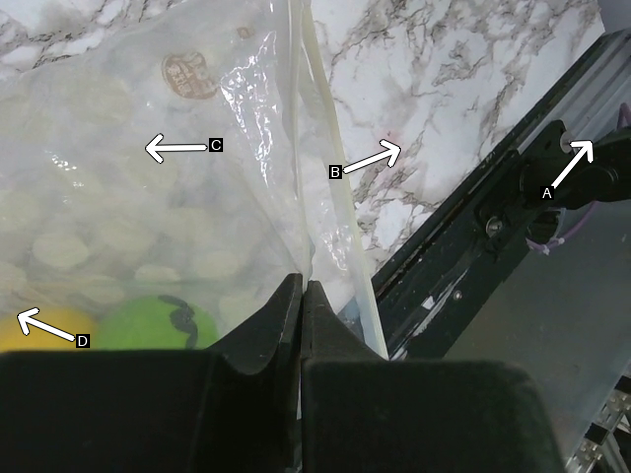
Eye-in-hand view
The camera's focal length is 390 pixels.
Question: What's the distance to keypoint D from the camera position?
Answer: 0.251 m

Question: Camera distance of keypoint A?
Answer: 0.570 m

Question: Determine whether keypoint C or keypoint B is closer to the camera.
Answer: Keypoint C

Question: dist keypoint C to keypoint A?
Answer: 0.606 m

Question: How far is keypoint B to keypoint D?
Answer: 0.352 m

